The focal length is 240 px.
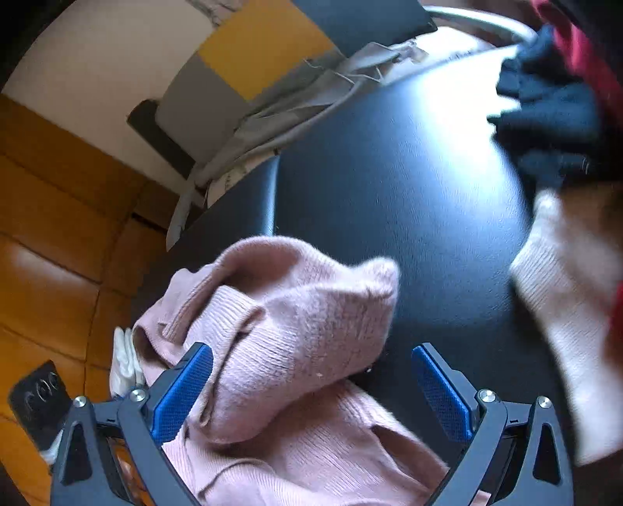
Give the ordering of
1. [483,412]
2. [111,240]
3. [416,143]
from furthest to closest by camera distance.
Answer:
[111,240] → [416,143] → [483,412]

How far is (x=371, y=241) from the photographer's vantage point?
20.9 cm

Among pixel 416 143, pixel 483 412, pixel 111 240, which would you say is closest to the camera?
pixel 483 412

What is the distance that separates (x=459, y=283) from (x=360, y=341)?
86 mm

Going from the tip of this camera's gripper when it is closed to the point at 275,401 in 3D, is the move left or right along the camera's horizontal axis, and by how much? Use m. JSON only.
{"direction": "left", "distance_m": 0.023}

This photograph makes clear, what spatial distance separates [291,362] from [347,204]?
0.176 m

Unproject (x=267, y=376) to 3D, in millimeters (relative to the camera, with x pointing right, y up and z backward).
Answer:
(-25, -61, -129)

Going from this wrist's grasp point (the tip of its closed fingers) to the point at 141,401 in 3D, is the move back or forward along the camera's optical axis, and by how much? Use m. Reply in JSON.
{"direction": "back", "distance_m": 0.071}

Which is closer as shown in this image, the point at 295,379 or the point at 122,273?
the point at 295,379

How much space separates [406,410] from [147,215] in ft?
4.928

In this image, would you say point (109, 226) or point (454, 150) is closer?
point (454, 150)

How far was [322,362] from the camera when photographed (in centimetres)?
13.1

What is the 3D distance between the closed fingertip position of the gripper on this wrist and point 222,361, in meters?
0.061

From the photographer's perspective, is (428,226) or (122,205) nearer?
(428,226)

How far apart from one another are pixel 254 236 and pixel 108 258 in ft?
3.618

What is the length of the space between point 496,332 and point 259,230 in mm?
306

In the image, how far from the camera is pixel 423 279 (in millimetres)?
167

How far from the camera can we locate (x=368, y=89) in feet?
1.440

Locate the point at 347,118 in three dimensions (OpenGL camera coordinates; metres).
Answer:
(0.057, 0.234, -0.307)

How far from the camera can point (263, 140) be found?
624mm

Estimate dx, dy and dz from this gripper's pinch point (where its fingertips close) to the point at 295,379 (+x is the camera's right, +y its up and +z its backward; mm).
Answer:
(-10, -26, -2)

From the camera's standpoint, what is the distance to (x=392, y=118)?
0.818 feet

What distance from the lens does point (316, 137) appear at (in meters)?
0.336

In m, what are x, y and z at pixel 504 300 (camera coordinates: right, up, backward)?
(0.131, -0.019, -0.122)

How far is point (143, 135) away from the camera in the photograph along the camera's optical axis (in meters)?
0.832

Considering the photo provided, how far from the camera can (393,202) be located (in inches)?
8.19

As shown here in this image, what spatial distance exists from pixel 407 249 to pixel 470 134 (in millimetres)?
149
